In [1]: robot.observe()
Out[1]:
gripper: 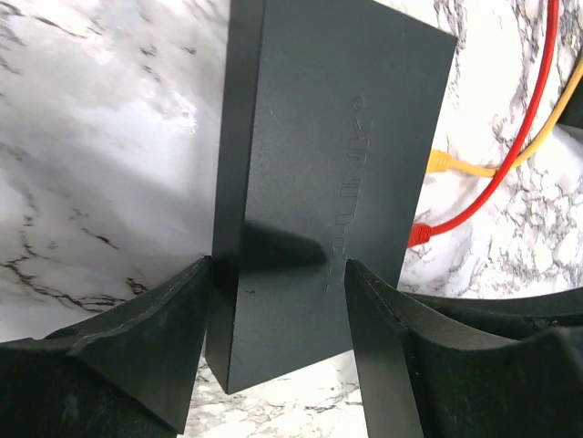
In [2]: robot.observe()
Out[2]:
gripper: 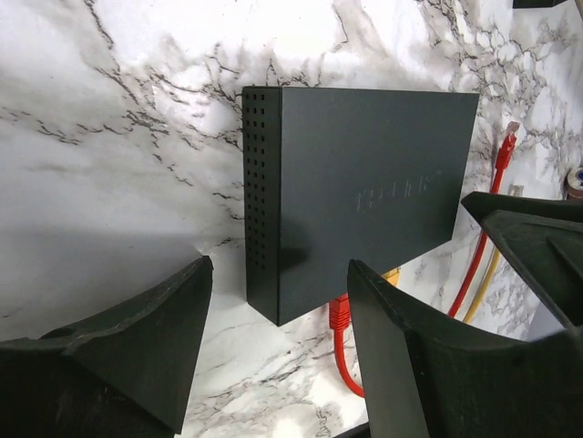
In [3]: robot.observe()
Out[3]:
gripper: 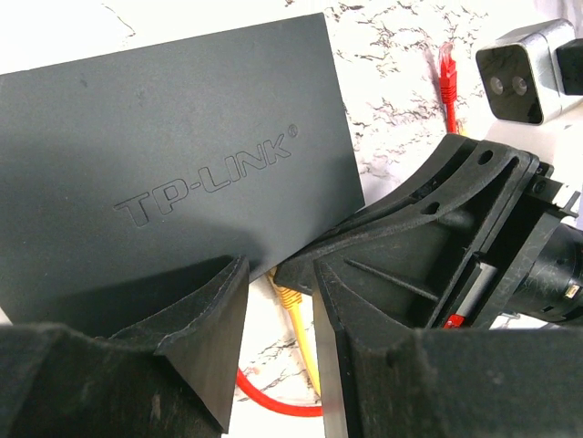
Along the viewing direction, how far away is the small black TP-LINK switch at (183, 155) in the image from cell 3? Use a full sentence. The small black TP-LINK switch at (183, 155) in the image from cell 3 is at a depth of 13 cm.
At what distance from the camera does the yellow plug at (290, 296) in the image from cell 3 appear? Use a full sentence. From the lens, the yellow plug at (290, 296) in the image from cell 3 is about 19 cm away.
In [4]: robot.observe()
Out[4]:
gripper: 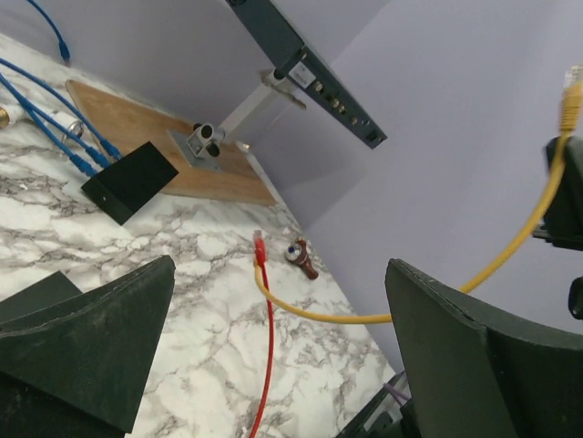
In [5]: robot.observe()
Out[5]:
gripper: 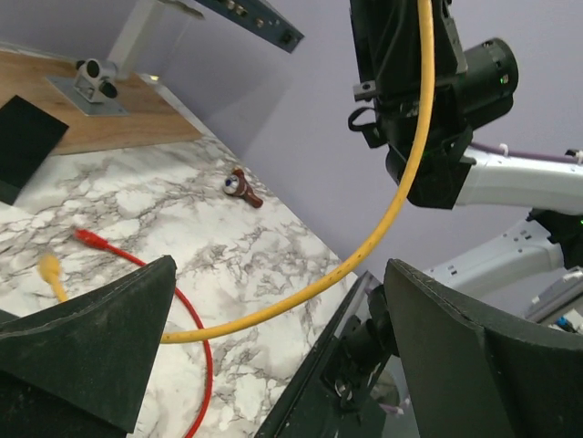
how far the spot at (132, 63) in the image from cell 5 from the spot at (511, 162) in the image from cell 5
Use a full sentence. From the spot at (132, 63) in the image from cell 5 to the spot at (511, 162) in the image from cell 5 it is 61 cm.
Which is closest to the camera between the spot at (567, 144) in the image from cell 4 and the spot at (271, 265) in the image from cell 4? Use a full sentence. From the camera's viewpoint, the closer of the spot at (567, 144) in the image from cell 4 and the spot at (271, 265) in the image from cell 4 is the spot at (567, 144) in the image from cell 4.
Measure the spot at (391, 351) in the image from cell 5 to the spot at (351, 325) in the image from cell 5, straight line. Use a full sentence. The distance from the spot at (391, 351) in the image from cell 5 to the spot at (351, 325) in the image from cell 5 is 12 cm.
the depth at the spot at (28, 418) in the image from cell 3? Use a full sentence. The spot at (28, 418) in the image from cell 3 lies at roughly 3 cm from the camera.
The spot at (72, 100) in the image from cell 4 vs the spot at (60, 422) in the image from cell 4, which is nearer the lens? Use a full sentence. Between the spot at (72, 100) in the image from cell 4 and the spot at (60, 422) in the image from cell 4, the lens is nearest to the spot at (60, 422) in the image from cell 4.
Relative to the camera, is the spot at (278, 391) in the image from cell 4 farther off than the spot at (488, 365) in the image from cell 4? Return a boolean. true
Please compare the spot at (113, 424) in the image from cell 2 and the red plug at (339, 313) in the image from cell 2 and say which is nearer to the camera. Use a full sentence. Comparing the spot at (113, 424) in the image from cell 2 with the red plug at (339, 313) in the image from cell 2, the nearer to the camera is the spot at (113, 424) in the image from cell 2.
